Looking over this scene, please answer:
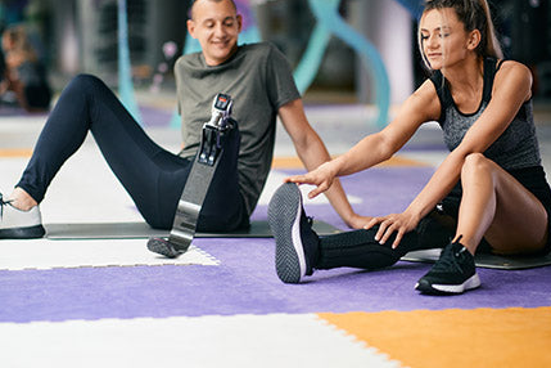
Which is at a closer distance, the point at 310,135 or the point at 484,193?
the point at 484,193

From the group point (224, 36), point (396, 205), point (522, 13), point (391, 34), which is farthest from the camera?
point (391, 34)

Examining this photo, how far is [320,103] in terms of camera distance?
17.9 meters

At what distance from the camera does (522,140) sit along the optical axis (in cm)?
410

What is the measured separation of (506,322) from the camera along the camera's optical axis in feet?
10.8

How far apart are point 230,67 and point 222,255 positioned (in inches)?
33.5

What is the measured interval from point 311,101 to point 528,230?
49.5 ft

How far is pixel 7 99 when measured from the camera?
14.8 meters

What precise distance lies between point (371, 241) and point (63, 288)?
1.09m

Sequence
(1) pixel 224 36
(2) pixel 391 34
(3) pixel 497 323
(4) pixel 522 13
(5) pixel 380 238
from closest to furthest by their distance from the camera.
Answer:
(3) pixel 497 323, (5) pixel 380 238, (1) pixel 224 36, (4) pixel 522 13, (2) pixel 391 34

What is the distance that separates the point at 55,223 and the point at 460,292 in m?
2.42

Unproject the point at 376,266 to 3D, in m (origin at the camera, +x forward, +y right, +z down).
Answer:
(4.09, 0.37, 0.30)

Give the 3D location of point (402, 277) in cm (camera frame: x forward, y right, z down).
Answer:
(400, 45, 33)

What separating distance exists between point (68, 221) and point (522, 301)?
2.61m

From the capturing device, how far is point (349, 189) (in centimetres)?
691

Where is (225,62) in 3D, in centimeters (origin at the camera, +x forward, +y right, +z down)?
(483, -22, -52)

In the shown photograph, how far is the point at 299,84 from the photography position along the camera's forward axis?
1239cm

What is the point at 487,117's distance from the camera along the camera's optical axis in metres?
3.87

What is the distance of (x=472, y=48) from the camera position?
13.0ft

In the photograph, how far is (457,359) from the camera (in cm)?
289

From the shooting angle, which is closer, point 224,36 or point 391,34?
point 224,36

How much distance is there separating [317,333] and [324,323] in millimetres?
135

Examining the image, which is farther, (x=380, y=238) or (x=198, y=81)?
(x=198, y=81)
